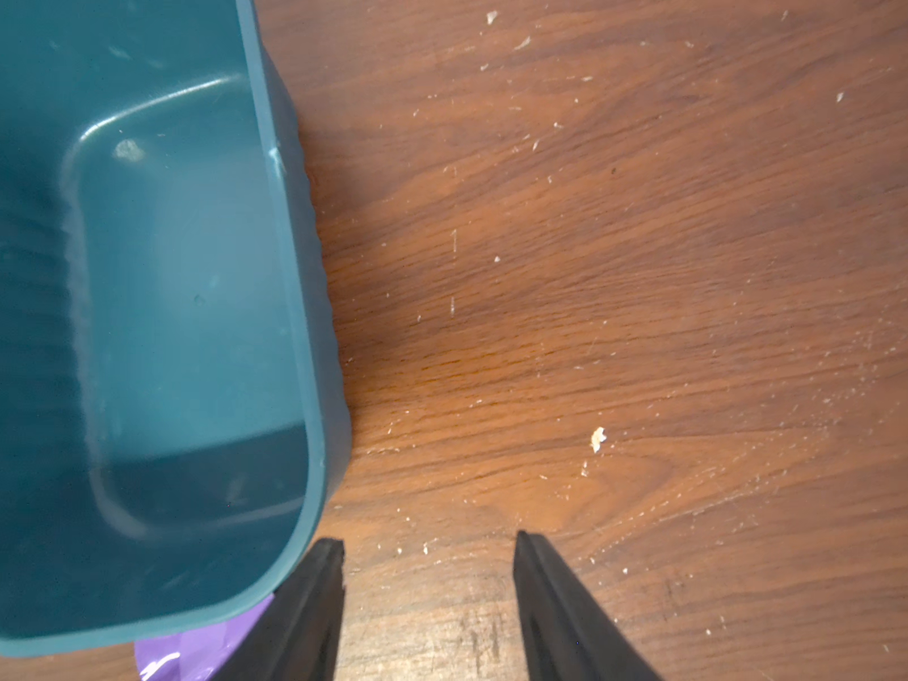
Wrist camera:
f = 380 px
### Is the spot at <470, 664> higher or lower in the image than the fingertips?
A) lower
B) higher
A

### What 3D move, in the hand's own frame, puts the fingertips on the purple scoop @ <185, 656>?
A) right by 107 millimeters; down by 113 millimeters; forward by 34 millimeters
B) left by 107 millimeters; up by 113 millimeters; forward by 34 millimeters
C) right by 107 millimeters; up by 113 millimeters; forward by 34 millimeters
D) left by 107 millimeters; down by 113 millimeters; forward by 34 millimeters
D

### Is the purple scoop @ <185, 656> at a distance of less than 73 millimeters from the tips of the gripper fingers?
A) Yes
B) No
B

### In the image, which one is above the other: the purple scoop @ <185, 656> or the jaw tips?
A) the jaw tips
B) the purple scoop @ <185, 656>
A

